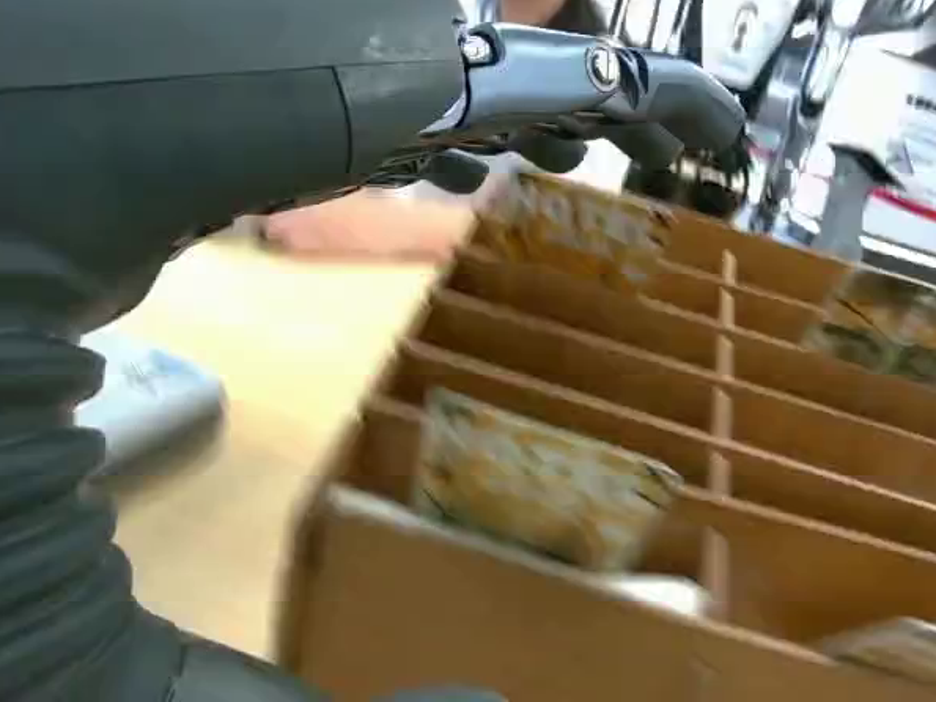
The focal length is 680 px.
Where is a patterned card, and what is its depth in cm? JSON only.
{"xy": [537, 480], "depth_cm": 15.0}
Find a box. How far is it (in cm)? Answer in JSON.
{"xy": [521, 624], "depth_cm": 15.6}
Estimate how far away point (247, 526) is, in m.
0.23
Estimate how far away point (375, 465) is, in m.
0.18
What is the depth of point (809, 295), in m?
0.27
